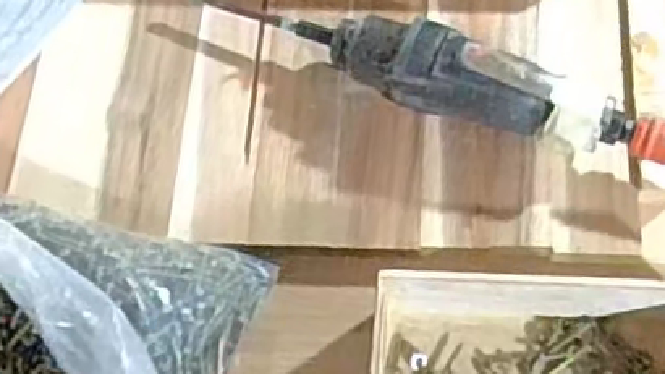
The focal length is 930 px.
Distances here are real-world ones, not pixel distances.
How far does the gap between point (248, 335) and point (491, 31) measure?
24.8cm

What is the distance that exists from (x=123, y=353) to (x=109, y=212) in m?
0.143

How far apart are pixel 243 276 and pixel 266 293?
2.3cm

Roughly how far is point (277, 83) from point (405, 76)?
9.5cm

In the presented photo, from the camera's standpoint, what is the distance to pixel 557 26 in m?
0.597

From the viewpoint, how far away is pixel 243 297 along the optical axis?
535 mm

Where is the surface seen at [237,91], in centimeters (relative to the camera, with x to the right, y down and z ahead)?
(-5.9, -6.1, 60.2)

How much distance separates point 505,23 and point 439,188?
0.127m

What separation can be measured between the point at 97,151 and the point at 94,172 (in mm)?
14

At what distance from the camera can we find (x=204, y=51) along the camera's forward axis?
24.17 inches

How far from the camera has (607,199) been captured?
21.60 inches

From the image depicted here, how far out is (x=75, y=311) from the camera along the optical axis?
0.453m

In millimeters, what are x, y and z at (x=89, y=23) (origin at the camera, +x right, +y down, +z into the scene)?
(-153, -105, 622)

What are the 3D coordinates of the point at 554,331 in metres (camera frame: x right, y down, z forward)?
(0.128, 0.083, 0.527)

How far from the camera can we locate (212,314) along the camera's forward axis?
1.673ft

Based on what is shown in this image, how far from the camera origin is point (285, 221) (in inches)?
22.19

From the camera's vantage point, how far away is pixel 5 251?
1.488 feet

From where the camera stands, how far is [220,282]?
530mm
